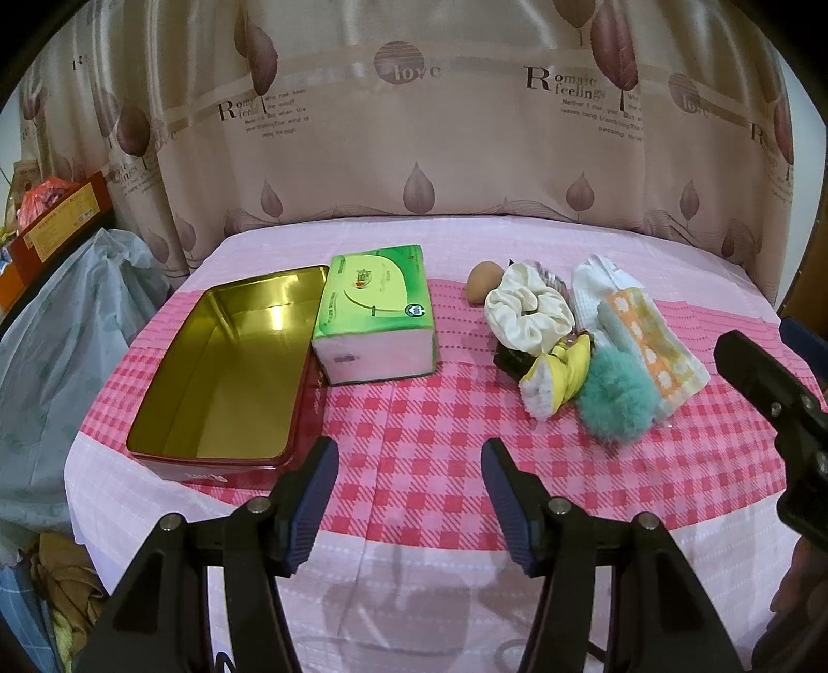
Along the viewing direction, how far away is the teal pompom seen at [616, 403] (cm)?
18.6 cm

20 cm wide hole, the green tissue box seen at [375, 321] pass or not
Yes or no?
yes

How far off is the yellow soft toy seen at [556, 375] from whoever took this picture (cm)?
20.8 cm

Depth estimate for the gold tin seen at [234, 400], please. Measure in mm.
282 mm

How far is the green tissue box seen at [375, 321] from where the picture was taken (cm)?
24.1 cm

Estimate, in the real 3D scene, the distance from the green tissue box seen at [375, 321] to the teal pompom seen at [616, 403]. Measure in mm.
189 mm

